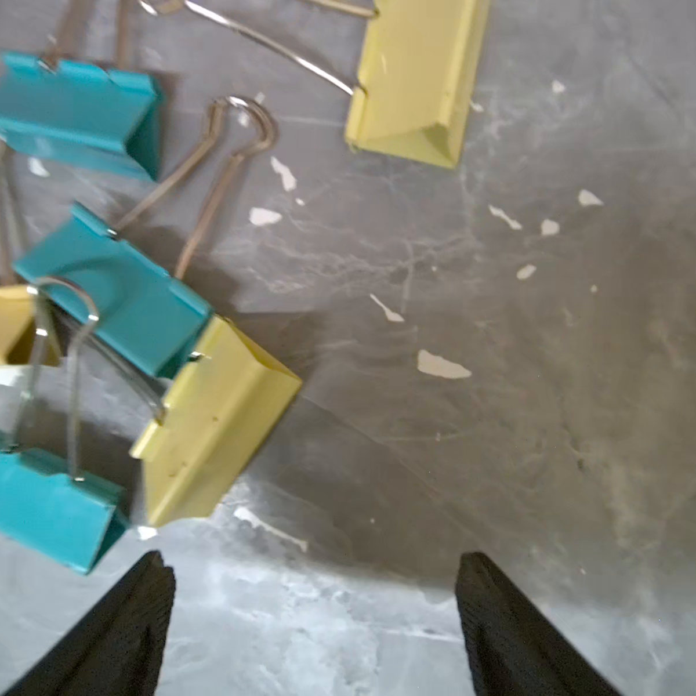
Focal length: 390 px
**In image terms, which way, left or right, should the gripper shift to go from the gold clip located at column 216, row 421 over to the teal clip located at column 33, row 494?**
left

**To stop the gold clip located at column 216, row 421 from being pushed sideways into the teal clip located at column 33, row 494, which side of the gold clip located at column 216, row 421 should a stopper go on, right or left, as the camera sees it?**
left

